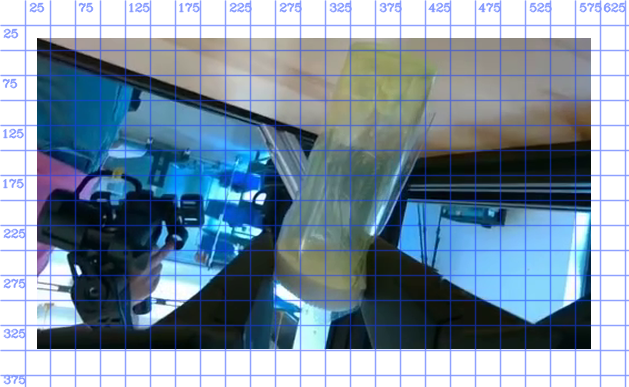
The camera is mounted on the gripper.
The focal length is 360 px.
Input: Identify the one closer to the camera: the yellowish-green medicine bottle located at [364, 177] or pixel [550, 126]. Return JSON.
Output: {"answer": "yellowish-green medicine bottle located at [364, 177]"}
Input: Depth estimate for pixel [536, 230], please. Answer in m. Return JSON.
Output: {"answer_m": 2.17}
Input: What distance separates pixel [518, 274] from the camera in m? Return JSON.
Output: {"answer_m": 2.17}
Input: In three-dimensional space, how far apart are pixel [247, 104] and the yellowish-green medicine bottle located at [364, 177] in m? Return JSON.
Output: {"answer_m": 0.15}
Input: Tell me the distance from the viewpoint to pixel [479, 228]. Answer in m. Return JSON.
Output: {"answer_m": 2.42}
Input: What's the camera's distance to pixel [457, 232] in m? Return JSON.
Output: {"answer_m": 2.52}
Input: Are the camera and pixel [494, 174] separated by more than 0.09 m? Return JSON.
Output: {"answer": true}
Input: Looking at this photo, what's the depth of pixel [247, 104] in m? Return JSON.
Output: {"answer_m": 0.23}
